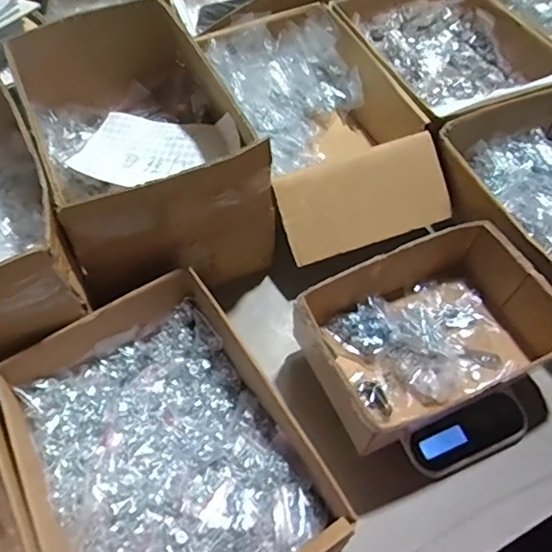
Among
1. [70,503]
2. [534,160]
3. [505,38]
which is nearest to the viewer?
[70,503]

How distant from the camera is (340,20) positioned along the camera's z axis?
2.771 ft

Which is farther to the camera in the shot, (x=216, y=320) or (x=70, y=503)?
(x=216, y=320)

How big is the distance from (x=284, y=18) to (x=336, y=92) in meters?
0.147

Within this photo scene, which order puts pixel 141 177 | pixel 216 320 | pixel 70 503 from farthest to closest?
pixel 141 177, pixel 216 320, pixel 70 503

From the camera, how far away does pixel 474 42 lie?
0.940m

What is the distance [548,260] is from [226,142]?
15.86 inches

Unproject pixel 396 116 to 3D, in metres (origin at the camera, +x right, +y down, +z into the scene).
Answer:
(0.177, -0.236, 0.787)

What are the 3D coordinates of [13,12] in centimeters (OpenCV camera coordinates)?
(-36.0, -36.3, 67.7)

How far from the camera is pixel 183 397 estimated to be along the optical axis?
24.35 inches

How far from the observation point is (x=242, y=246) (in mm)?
668

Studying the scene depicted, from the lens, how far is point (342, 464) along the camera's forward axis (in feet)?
2.022

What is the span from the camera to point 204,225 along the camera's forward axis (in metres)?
0.629

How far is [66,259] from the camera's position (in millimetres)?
519

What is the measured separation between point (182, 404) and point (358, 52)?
23.16 inches

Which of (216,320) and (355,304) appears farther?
(355,304)

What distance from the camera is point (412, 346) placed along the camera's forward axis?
2.053 feet

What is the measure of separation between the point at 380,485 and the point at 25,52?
698 millimetres

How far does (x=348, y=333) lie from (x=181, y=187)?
0.261 meters

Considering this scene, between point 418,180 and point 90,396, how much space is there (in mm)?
501

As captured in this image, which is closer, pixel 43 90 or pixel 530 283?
pixel 530 283

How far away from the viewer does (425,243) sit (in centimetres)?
63.9

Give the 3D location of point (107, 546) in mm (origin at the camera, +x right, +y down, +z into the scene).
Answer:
(-155, 246, 488)
